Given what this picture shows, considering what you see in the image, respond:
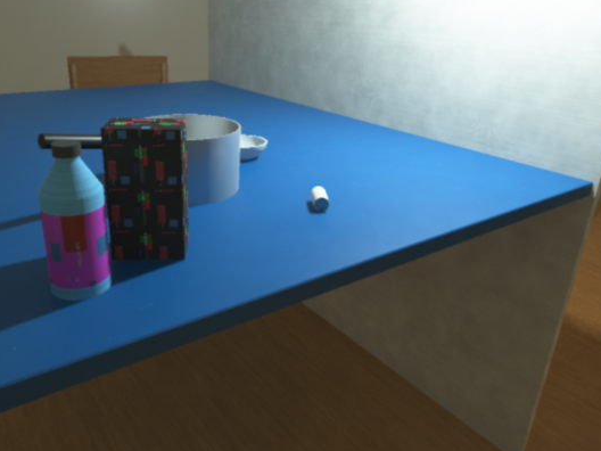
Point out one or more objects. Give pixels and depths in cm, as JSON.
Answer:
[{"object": "bottle", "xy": [74, 226], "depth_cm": 52.7}, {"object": "box", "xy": [146, 187], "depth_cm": 62.0}]

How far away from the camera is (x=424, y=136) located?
1378 millimetres

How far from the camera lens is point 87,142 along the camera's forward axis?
0.72m

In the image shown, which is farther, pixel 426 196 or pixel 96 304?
pixel 426 196

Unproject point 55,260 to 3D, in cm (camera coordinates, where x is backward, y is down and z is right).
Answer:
(-54.3, 3.9, -27.3)

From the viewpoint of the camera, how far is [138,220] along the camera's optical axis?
0.64m

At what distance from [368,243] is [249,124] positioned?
0.77 meters

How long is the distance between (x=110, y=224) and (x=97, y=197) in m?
0.10

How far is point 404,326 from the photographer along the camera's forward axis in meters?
1.59

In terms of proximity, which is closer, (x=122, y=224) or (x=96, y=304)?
(x=96, y=304)

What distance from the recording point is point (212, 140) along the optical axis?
0.81 metres

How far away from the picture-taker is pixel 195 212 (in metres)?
0.82

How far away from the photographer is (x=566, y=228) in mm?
1149

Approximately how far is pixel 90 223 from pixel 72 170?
2.42 inches

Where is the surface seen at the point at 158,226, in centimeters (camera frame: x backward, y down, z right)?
(-64.3, 0.0, -18.4)

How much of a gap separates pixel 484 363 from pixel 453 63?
775 millimetres

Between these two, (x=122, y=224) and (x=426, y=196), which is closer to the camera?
(x=122, y=224)

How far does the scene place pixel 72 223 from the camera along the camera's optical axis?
0.53m
